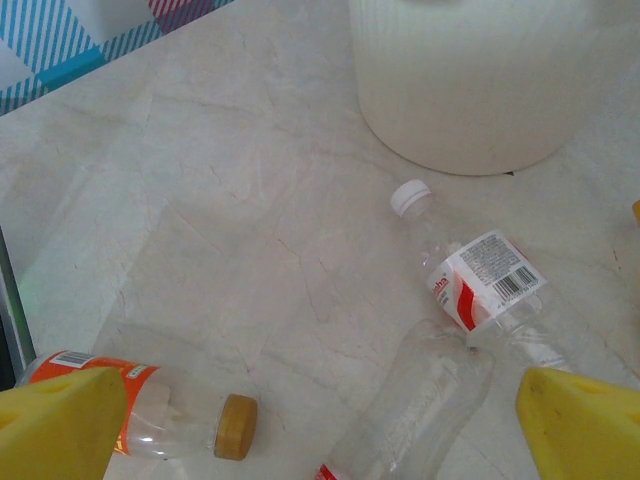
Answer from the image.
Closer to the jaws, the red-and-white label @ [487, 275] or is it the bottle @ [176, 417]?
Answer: The red-and-white label
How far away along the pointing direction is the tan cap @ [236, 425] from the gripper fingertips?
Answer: About 106 millimeters
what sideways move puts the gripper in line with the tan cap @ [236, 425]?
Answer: Left: 53 millimeters
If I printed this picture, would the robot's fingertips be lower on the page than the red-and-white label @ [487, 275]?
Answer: Yes
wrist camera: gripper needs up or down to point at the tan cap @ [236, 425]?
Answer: Down
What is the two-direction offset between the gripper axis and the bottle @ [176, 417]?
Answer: Left: 101 millimeters; down: 162 millimeters
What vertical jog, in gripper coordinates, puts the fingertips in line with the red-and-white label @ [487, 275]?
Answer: Down: 60 millimeters
